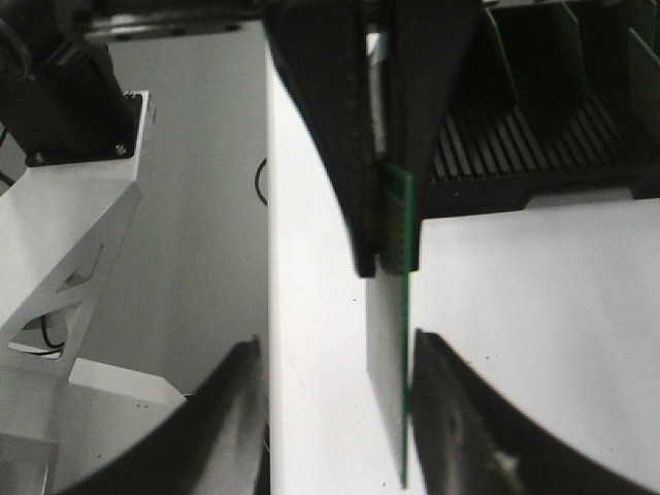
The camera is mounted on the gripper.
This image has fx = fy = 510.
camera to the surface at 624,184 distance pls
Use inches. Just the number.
15.3

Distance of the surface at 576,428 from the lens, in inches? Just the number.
12.1

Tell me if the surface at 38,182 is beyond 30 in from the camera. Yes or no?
No

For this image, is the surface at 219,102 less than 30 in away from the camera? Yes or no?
No

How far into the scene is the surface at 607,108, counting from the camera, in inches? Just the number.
16.2

